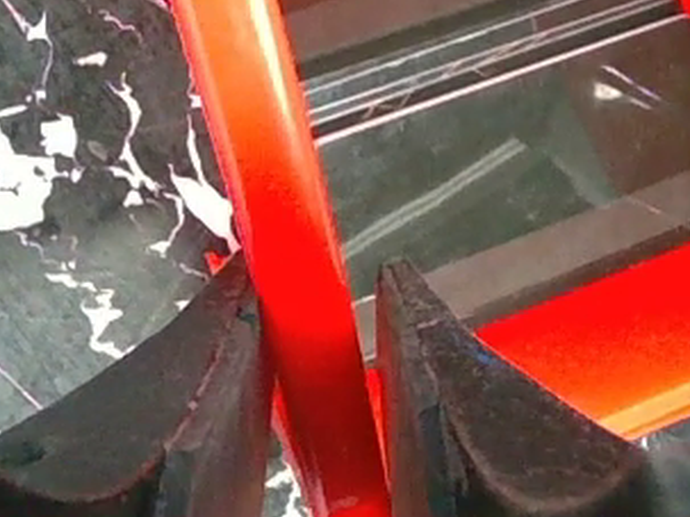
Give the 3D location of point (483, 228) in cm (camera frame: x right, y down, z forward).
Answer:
(2.9, -0.6, 20.4)

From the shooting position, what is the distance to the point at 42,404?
199 mm

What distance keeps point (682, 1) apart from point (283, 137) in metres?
0.120

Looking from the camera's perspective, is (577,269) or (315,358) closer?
(315,358)

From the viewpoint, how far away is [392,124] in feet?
0.616

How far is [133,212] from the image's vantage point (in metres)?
0.188

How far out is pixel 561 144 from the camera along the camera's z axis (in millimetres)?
200

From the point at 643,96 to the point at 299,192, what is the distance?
0.113 meters

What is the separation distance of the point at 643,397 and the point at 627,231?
42 mm

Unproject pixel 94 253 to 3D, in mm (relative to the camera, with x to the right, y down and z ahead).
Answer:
(-48, -1, 189)

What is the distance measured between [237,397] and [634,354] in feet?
0.396

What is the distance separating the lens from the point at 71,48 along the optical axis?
0.171 m

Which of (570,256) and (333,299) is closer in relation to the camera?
(333,299)

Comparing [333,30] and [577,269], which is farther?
[577,269]

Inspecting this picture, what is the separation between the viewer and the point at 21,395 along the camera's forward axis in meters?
0.197

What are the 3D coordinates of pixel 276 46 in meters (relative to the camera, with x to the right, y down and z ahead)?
(-0.007, -0.023, 0.106)

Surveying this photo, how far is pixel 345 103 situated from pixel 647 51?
2.53 inches

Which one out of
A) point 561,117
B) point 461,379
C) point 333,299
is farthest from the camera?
point 561,117

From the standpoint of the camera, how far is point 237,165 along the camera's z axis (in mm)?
110

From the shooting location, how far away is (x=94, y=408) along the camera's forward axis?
0.087m

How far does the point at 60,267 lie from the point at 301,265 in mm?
86

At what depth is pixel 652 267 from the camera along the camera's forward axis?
210mm

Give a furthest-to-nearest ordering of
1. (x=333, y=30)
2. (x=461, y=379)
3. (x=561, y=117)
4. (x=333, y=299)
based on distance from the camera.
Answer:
1. (x=561, y=117)
2. (x=333, y=30)
3. (x=333, y=299)
4. (x=461, y=379)
